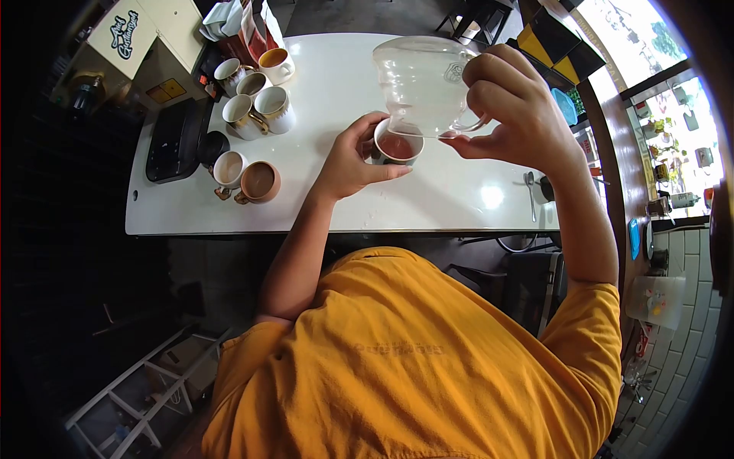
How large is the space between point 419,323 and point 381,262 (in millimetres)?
157

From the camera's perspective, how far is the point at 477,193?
20.80 inches

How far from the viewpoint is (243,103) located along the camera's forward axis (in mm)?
405

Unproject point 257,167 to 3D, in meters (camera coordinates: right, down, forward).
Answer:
(-0.241, -0.147, 0.444)

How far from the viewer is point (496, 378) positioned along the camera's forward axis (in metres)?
0.154

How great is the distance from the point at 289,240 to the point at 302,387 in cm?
21.4

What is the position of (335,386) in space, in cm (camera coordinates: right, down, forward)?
(-2.7, 11.7, 15.5)

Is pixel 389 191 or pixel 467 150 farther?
pixel 389 191

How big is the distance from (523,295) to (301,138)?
1076mm

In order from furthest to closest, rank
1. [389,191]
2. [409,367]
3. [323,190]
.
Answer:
1. [389,191]
2. [323,190]
3. [409,367]

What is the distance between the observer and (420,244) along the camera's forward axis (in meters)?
1.387

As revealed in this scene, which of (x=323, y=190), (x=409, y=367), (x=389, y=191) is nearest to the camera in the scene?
(x=409, y=367)

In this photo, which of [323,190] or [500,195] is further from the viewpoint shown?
[500,195]

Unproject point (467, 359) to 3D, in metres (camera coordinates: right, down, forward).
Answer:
(0.088, 0.111, 0.179)

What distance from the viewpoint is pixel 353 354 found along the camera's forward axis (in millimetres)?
190

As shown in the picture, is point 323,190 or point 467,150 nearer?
point 467,150

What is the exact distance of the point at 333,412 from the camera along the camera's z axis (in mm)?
140

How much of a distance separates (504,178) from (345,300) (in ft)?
1.664

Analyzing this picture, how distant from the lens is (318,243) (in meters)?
0.341

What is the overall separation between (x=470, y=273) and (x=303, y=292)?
1195mm

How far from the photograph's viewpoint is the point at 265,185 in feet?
1.559

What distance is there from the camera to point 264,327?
0.285 m

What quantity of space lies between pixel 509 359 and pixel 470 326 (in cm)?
6.2
